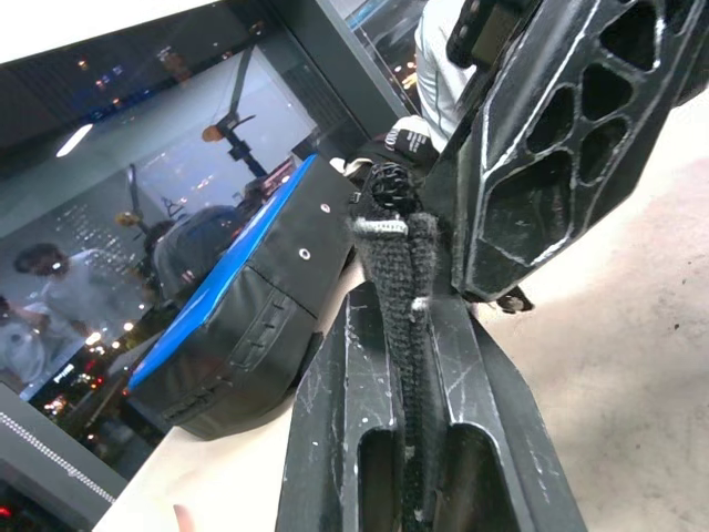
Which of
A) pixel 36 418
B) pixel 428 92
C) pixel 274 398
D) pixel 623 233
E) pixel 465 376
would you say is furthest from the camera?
pixel 428 92

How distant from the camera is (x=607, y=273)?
26.5 centimetres

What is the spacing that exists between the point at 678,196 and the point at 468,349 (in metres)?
0.29

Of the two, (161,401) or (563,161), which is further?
(161,401)

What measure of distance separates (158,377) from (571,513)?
1.341ft

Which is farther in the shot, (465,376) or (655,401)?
(655,401)

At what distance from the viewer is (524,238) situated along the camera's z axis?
72 mm

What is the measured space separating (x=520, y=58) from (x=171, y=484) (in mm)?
485

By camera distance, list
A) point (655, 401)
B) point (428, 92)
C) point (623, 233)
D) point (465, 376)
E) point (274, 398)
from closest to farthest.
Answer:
1. point (465, 376)
2. point (655, 401)
3. point (623, 233)
4. point (274, 398)
5. point (428, 92)

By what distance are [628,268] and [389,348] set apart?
0.24 m

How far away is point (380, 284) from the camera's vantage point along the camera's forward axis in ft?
0.23

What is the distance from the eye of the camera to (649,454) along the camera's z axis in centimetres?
16.9

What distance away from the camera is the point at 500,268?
0.241 feet

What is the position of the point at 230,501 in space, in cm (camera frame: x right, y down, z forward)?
(-9.6, 17.9, 33.8)

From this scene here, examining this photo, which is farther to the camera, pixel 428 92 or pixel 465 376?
pixel 428 92

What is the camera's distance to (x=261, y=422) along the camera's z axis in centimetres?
41.0

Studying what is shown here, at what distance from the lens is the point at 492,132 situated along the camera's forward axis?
0.07m

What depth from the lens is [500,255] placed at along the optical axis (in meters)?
0.07

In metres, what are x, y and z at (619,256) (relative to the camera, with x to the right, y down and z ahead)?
(0.163, -0.009, 0.269)

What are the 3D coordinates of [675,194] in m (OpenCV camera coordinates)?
(0.206, -0.049, 0.280)

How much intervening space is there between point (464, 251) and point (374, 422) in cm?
3.2

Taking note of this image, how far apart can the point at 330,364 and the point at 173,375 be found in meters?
0.37

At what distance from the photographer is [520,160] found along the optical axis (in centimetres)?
6.7
